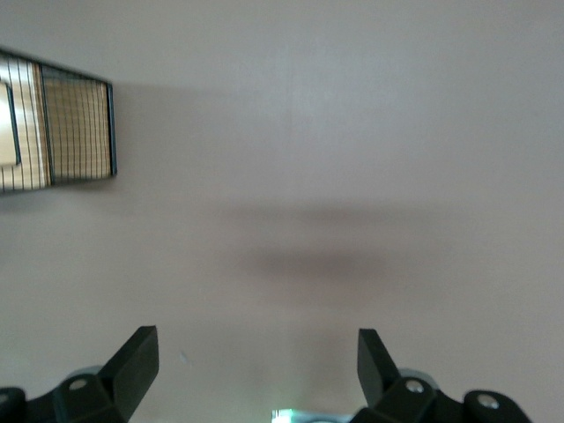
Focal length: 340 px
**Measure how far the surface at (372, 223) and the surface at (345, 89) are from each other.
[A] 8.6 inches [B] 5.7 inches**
[A] 8.6 inches

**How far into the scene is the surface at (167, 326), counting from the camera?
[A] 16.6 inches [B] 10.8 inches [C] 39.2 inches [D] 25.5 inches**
[D] 25.5 inches

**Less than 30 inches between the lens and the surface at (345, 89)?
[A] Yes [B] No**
[A] Yes

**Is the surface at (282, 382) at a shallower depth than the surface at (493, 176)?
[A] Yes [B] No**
[B] No

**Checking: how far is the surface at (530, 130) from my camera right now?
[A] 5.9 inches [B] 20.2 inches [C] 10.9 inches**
[B] 20.2 inches

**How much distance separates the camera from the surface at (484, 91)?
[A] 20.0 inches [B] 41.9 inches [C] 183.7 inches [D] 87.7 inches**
[A] 20.0 inches

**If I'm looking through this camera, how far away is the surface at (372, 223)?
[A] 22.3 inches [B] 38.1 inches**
[A] 22.3 inches

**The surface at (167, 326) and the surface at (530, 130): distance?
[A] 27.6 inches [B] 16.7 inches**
[A] 27.6 inches

